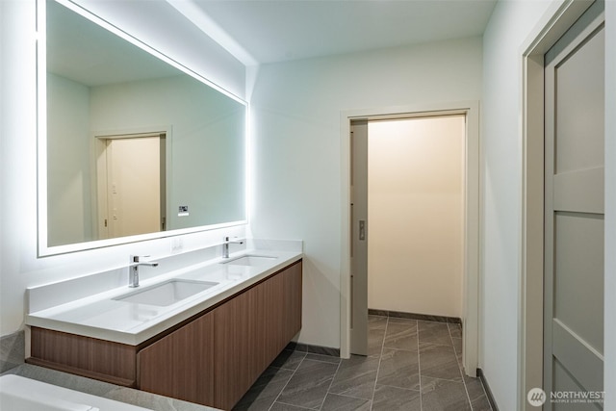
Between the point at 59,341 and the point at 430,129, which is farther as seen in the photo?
the point at 430,129

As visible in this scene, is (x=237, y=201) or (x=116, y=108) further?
(x=237, y=201)

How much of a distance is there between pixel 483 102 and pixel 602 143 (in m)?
1.40

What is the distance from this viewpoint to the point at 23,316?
1.22m

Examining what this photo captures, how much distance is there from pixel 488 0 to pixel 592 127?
1.30m

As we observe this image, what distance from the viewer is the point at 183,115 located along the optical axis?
2.16 metres

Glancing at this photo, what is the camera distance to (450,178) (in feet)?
10.9

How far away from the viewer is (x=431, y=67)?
242 centimetres

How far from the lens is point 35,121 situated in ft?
4.18

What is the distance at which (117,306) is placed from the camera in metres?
1.37

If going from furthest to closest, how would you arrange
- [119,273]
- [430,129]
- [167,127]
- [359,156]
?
1. [430,129]
2. [359,156]
3. [167,127]
4. [119,273]

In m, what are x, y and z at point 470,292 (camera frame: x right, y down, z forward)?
(1.25, 0.67, 2.36)

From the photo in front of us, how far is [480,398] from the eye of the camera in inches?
82.0

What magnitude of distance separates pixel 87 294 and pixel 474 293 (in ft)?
8.17

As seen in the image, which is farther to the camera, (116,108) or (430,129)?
(430,129)

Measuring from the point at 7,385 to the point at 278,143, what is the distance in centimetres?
224

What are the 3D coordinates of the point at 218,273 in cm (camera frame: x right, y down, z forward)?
(-59, 44, 200)

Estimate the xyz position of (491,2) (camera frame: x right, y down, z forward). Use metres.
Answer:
(1.15, -1.28, 1.93)

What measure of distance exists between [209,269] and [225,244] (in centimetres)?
37

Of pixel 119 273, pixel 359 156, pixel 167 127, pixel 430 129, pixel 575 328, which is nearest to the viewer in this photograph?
pixel 575 328

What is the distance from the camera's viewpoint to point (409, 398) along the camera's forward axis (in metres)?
2.09

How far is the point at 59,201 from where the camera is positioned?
138 cm

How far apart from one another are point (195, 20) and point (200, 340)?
2096 millimetres
